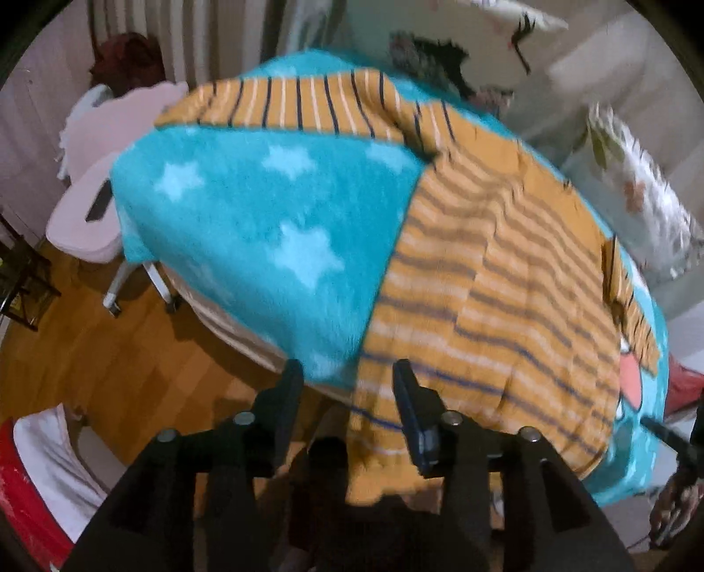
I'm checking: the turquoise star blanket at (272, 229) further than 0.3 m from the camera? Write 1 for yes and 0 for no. 0
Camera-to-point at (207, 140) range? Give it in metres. 0.24 m
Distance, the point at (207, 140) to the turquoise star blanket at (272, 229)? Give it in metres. 0.16 m
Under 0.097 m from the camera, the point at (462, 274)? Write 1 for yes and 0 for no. 0
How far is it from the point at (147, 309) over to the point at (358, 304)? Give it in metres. 0.99 m
